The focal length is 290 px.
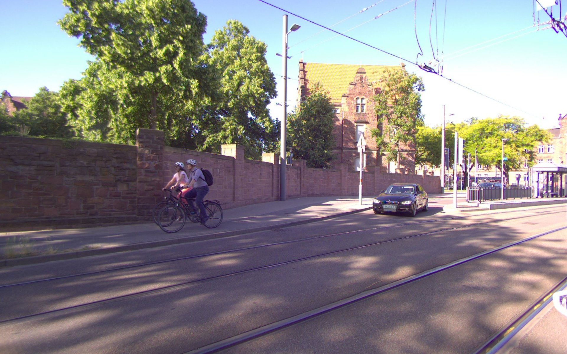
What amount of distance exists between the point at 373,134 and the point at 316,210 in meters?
33.9

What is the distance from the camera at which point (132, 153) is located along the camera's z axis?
869 centimetres

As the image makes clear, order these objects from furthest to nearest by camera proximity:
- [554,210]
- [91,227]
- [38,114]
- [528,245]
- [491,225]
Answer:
1. [38,114]
2. [554,210]
3. [491,225]
4. [91,227]
5. [528,245]

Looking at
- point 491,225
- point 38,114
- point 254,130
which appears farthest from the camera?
point 38,114

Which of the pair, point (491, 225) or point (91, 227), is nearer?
point (91, 227)

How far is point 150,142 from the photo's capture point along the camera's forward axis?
891 centimetres

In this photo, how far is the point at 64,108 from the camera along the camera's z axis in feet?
54.7

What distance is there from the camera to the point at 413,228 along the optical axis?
9.30 meters

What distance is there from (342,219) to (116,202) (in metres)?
7.65

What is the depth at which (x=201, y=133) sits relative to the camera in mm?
35618

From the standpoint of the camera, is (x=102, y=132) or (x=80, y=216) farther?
(x=102, y=132)

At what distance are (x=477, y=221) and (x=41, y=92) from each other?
78607mm

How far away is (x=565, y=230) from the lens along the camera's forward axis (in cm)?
926

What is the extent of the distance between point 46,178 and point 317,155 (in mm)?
20353

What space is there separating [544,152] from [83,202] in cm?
10494

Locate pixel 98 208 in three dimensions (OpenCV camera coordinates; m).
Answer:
(-5.33, 0.79, 8.28)

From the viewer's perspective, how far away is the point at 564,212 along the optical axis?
1476 centimetres

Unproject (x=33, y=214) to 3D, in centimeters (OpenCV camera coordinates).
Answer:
(-650, 86, 750)

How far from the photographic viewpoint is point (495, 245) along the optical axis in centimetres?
695

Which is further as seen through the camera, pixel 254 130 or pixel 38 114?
pixel 38 114

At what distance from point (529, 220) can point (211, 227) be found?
12045 mm

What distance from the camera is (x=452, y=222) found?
10.4 meters

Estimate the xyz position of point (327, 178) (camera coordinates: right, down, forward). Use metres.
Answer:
(3.39, -0.05, 23.38)
